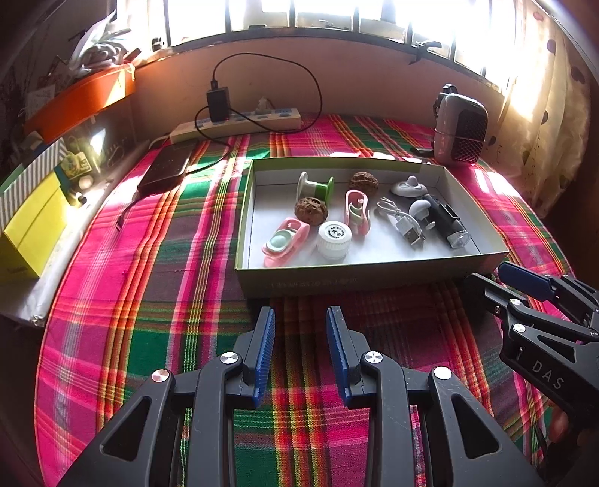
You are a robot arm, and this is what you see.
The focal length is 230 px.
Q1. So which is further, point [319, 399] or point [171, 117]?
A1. Point [171, 117].

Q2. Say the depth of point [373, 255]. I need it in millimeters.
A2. About 190 mm.

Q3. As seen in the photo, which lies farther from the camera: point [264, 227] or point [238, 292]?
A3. Point [264, 227].

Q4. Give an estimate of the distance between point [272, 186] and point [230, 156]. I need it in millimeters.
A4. About 120 mm.

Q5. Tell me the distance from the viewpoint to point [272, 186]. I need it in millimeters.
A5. About 251 mm.

